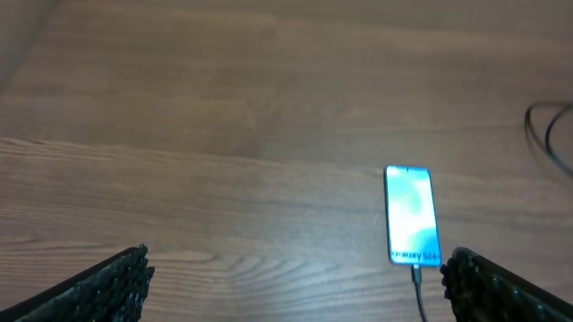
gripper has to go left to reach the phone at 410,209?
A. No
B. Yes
A. No

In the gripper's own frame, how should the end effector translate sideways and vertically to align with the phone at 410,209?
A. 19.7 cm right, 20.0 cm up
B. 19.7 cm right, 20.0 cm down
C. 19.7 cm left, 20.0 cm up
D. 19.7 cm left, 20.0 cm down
B. 19.7 cm right, 20.0 cm down

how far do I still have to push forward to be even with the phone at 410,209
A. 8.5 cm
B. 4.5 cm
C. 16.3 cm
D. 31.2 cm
D. 31.2 cm

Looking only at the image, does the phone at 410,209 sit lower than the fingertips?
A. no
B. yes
A. no

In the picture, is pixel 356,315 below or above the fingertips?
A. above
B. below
B. below

